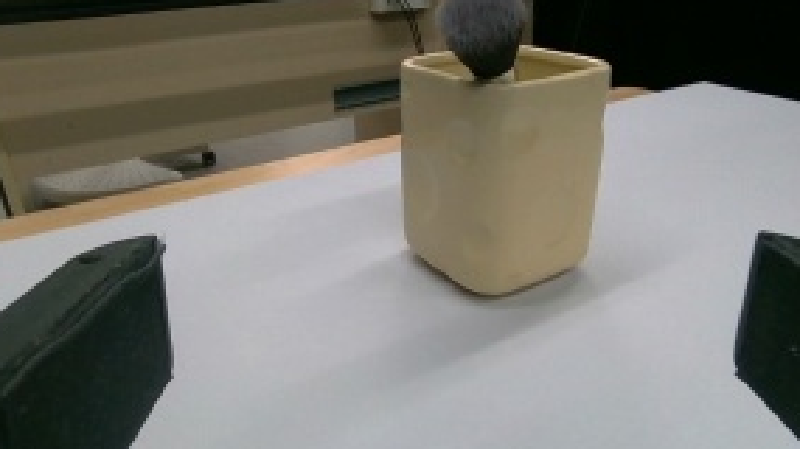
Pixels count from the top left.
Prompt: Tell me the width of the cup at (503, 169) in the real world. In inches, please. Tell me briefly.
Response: To fit around the cup at (503, 169), the fingers should spread 3.7 inches.

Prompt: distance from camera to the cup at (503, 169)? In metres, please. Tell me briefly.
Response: The cup at (503, 169) appears at a camera distance of 0.272 metres.

